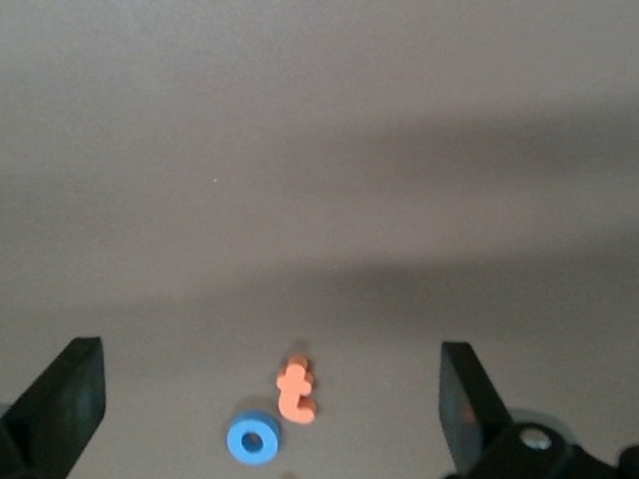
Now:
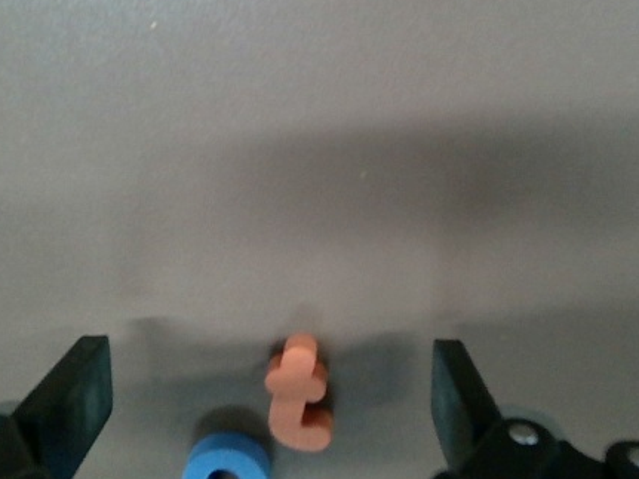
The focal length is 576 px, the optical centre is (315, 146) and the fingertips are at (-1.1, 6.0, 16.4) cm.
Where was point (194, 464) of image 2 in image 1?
[234, 427]
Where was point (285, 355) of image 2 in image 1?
[288, 368]
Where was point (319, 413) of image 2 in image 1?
[308, 401]
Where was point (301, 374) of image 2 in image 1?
[298, 379]
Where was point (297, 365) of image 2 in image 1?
[296, 374]
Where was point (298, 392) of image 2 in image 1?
[296, 389]
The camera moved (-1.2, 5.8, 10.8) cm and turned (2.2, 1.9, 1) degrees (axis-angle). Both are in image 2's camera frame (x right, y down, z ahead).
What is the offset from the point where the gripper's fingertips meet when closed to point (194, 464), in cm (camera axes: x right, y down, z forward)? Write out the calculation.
In image 1: (234, 427)
Lens distortion: small, but the shift is too small to rely on once the turn is undone
Depth ≈ 16.1 cm
Right of the camera = (x - centre x) * depth / focal length = (194 - 315) * 16.1 / 576 = -3.4 cm
Down from the camera = (y - centre y) * depth / focal length = (464 - 146) * 16.1 / 576 = 8.9 cm
Offset = (right, down, depth) - fingertips = (-3.4, 8.9, 16.1) - (-1.1, 6.0, 16.4) = (-2.3, 2.9, -0.3) cm
If I closed now, would that point be between the fingertips? no
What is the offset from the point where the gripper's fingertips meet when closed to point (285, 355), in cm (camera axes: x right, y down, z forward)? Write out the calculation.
In image 1: (288, 368)
Lens distortion: small
With the camera's turn undone = (288, 368) rotated by (-2.2, -1.9, -1) degrees = (272, 395)
Disparity in y = 395 - 355 = 40 px
Pixels from centre = 395 - 146 = 249 px
Depth = (focal length * move down - pixels from centre * move ahead) / disparity = (576 * 5.8 - 249 * 10.8) / 40 = (3340.8 - 2689.2) / 40 = 651.6 / 40 = 16.3 cm
Right of the camera = (x - centre x) * depth / focal length = (285 - 315) * 16.3 / 576 = -0.8 cm
Down from the camera = (y - centre y) * depth / focal length = (355 - 146) * 16.3 / 576 = 5.9 cm
Offset = (right, down, depth) - fingertips = (-0.8, 5.9, 16.3) - (-1.1, 6.0, 16.4) = (0.3, -0.1, -0.1) cm
If I closed now, would that point be between the fingertips? yes
